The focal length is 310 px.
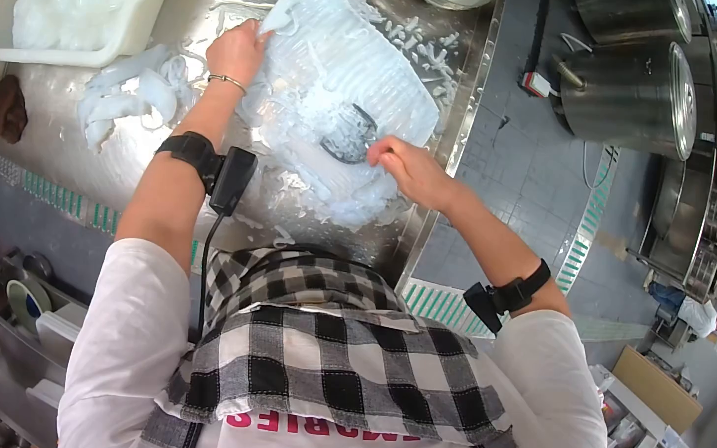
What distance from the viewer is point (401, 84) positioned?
418 mm

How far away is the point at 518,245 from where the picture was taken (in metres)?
0.330

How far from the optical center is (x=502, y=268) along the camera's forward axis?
33.0 centimetres

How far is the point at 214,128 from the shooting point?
28.4 centimetres

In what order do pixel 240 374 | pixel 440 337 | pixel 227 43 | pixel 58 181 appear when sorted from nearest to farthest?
pixel 240 374 < pixel 440 337 < pixel 227 43 < pixel 58 181

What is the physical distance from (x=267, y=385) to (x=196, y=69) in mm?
411

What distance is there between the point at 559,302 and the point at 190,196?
16.21 inches

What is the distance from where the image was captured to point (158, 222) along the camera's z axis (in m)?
0.220

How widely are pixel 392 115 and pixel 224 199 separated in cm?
27.3

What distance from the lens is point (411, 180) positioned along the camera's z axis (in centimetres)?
35.5

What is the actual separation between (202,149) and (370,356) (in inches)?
9.49

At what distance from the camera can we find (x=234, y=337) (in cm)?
18.8

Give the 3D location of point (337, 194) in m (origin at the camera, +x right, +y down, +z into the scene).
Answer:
(-0.030, -0.044, 0.447)

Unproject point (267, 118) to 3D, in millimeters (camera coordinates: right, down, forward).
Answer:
(-126, -147, 393)

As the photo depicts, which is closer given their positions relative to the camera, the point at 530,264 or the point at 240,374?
the point at 240,374

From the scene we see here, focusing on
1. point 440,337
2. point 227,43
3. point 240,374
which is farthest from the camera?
point 227,43

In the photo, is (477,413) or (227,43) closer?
(477,413)

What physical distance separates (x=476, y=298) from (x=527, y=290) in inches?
2.68

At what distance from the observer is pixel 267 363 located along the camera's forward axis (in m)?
0.168

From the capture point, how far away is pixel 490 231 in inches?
13.22

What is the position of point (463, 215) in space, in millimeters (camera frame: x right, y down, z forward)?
(126, -8, 348)

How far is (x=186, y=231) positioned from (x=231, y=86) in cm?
18.0
